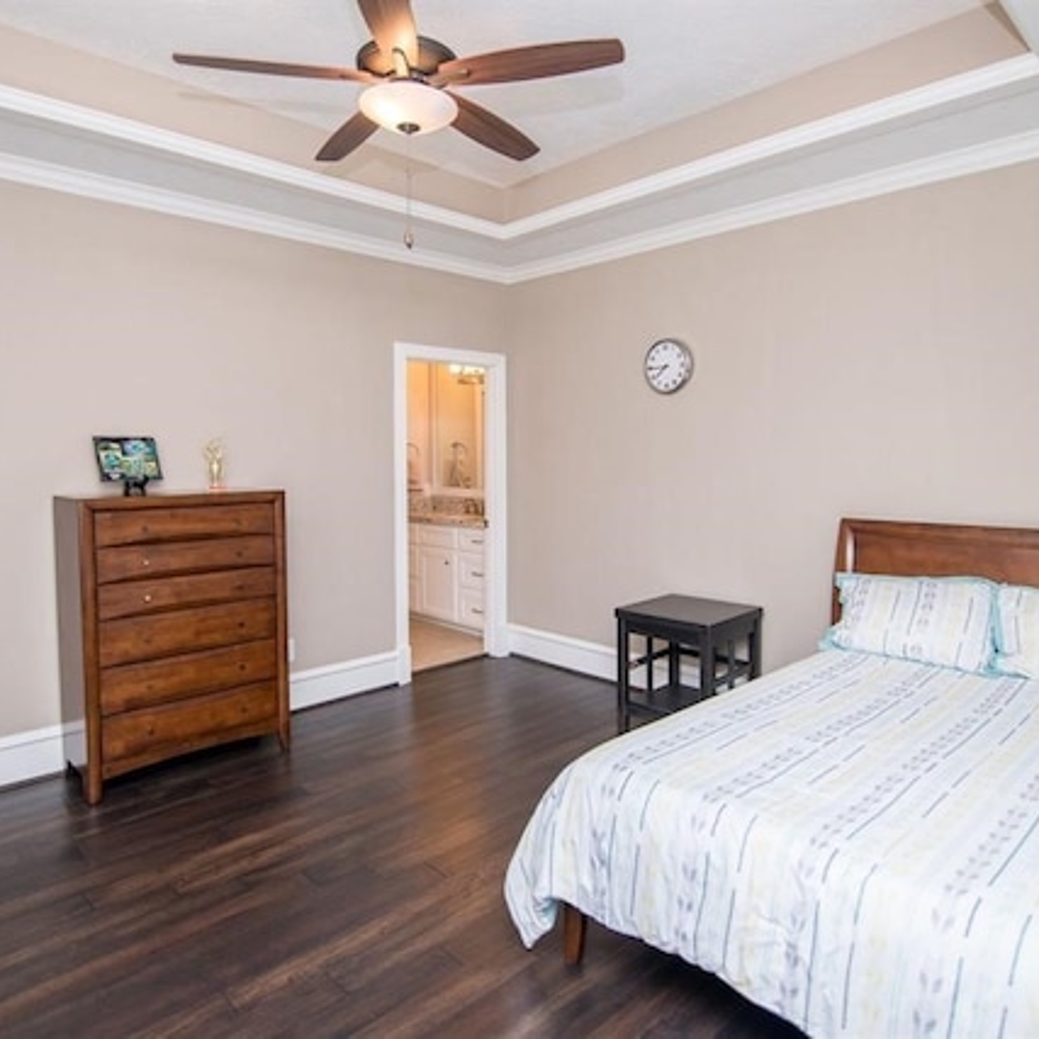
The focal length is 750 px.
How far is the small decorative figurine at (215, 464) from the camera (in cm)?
390.5
